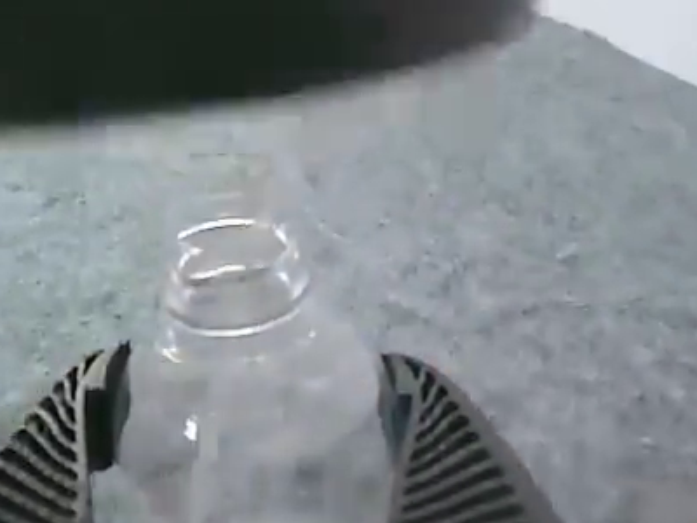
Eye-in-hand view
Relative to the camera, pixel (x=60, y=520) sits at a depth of 9 cm.
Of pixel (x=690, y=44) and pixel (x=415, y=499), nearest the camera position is pixel (x=415, y=499).
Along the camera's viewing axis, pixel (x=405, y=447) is 10 cm out.
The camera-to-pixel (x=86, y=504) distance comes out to 9 cm.
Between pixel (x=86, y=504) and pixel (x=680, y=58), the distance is 52 cm.
